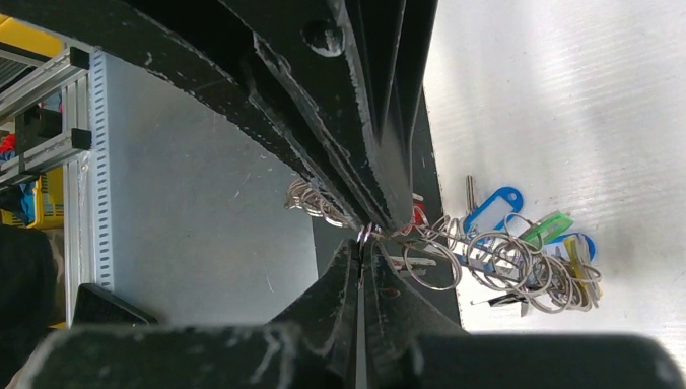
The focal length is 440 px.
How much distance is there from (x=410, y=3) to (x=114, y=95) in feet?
1.947

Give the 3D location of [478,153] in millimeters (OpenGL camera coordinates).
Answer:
(103, 31, -327)

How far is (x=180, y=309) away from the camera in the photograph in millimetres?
501

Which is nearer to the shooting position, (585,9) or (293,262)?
(585,9)

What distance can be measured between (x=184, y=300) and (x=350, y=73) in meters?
0.469

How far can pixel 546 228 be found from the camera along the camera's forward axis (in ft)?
0.948

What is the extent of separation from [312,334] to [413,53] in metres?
0.093

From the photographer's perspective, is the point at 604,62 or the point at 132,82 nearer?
the point at 604,62

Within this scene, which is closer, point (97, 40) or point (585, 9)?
point (97, 40)

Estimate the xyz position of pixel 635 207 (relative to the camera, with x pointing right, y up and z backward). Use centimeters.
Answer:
(18.6, -0.8, -26.7)

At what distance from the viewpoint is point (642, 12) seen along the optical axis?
10.83 inches

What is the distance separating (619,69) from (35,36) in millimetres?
2483

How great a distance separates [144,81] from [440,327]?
0.592m

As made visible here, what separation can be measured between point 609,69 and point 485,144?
0.095 metres

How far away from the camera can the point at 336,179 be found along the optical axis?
4.90 inches

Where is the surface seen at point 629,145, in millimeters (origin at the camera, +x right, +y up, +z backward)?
(186, 32, -272)

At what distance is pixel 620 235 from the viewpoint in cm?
27.0

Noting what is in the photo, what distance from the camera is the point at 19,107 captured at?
75.4 cm

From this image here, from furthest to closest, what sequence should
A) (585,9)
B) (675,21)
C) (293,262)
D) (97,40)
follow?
(293,262) > (585,9) > (675,21) > (97,40)

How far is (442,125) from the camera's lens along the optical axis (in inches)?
13.57

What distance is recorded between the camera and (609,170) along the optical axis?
0.278 metres

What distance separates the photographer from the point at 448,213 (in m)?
0.338

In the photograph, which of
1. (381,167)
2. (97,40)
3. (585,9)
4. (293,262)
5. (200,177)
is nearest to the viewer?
(97,40)
